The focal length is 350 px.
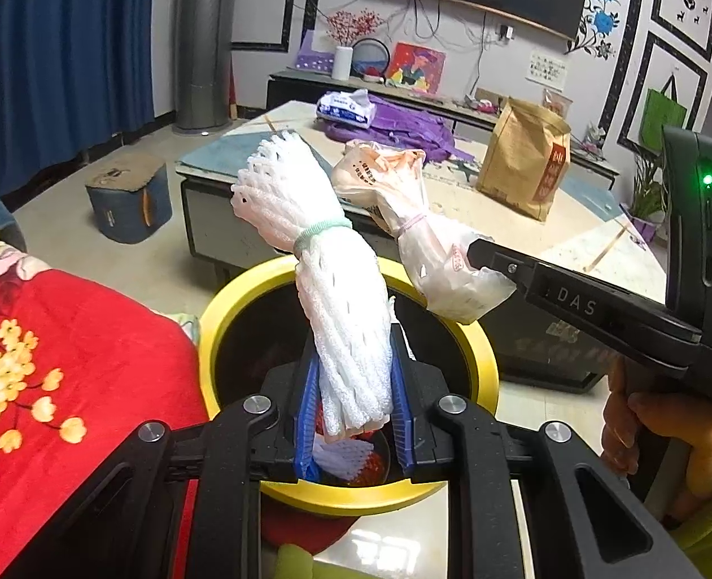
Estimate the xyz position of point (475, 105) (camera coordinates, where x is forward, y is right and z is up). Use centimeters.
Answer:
(166.3, 67.4, 101.0)

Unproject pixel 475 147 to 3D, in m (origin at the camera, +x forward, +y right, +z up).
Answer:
(1.032, 0.397, 0.462)

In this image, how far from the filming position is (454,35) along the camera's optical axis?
153.2 cm

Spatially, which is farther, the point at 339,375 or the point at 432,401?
the point at 339,375

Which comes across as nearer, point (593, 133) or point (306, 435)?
point (306, 435)

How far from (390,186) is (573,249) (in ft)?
2.051

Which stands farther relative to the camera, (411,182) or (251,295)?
(251,295)

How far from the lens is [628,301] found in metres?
0.101

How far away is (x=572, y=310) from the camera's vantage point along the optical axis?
0.124 m

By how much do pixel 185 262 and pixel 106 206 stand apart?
1.235 feet

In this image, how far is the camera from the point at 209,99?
6.048 feet

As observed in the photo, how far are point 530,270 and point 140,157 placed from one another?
1.446 metres

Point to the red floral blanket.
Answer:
[40,350]

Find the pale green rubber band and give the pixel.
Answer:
[321, 227]

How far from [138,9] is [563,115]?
8.443 feet

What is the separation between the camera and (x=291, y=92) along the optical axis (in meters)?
1.620

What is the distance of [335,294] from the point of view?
113 mm

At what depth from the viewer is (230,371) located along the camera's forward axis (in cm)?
32.8

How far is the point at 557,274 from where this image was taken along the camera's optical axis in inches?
5.21
